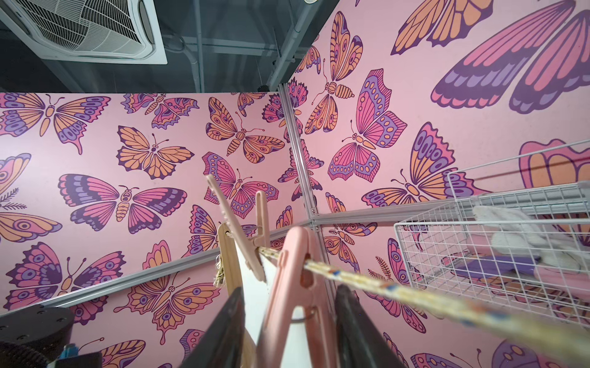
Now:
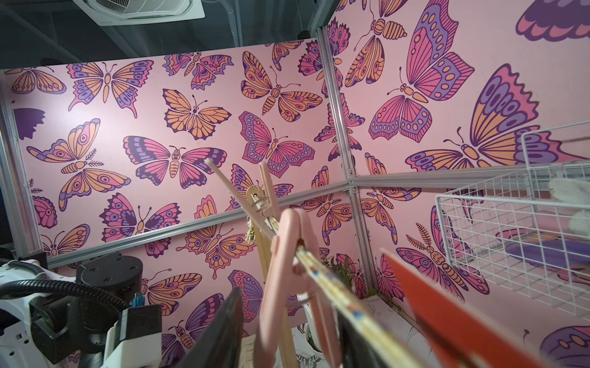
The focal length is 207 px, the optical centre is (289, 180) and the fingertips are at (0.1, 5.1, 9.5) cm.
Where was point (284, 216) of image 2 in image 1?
[292, 231]
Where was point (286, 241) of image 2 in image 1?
[295, 253]
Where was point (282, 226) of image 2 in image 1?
[290, 240]
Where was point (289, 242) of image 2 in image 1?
[298, 254]
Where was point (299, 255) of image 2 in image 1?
[309, 266]
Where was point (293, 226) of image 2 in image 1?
[302, 239]
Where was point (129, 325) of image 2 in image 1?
out of view
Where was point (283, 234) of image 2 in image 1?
[292, 246]
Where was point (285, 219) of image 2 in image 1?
[293, 233]
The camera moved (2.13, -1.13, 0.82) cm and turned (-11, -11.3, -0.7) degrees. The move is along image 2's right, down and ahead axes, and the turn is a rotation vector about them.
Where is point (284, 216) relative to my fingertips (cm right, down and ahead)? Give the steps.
Match in image 1: (292, 231)
Lens distortion: small
With the camera's turn undone = (292, 231) rotated by (11, 11.3, 0.7) degrees = (333, 191)
Parallax in x = 333 - 284 = 49 px
Pixels from centre = 333 - 289 = 44 px
Depth = (focal length × move right - pixels from centre × move ahead) / parallax = (207 × 2.13 - 44 × 0.82) / 49 = (440.91 - 36.08) / 49 = 404.83 / 49 = 8.3 cm
Right of the camera = (x - centre x) × depth / focal length = (284 - 289) × 8.3 / 207 = -0.2 cm
Down from the camera = (y - centre y) × depth / focal length = (216 - 180) × 8.3 / 207 = 1.4 cm
From the fingertips = (right, down, depth) - fingertips = (-0.2, 1.4, 8.3) - (0.1, 5.1, 9.5) = (-0.3, -3.7, -1.2) cm
Between the fingers? no
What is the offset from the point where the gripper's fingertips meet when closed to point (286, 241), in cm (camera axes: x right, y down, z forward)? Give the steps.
Match in image 1: (295, 253)
Lens distortion: small
With the camera's turn undone = (295, 253) rotated by (11, 11.3, 0.7) degrees = (335, 212)
Parallax in x = 335 - 286 = 49 px
Pixels from centre = 335 - 289 = 46 px
Depth = (focal length × move right - pixels from centre × move ahead) / parallax = (207 × 2.13 - 46 × 0.82) / 49 = (440.91 - 37.72) / 49 = 403.19 / 49 = 8.2 cm
Right of the camera = (x - centre x) × depth / focal length = (286 - 289) × 8.2 / 207 = -0.1 cm
Down from the camera = (y - centre y) × depth / focal length = (241 - 180) × 8.2 / 207 = 2.4 cm
From the fingertips = (right, down, depth) - fingertips = (-0.1, 2.4, 8.2) - (0.1, 5.1, 9.5) = (-0.2, -2.7, -1.3) cm
Between the fingers? no
